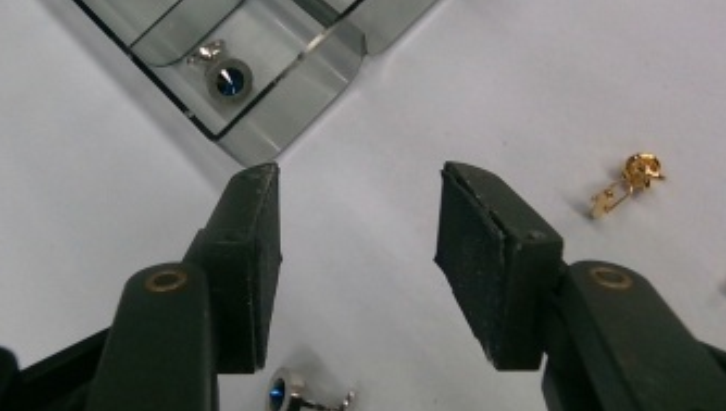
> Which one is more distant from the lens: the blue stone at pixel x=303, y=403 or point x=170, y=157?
Between the blue stone at pixel x=303, y=403 and point x=170, y=157, the more distant from the lens is point x=170, y=157.
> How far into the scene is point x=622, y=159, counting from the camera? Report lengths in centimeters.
The distance between the lens and point x=622, y=159 is 17.0 cm.
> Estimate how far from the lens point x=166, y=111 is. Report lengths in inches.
Point x=166, y=111 lies at roughly 7.3 in from the camera.
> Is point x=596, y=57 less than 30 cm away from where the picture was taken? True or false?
True.
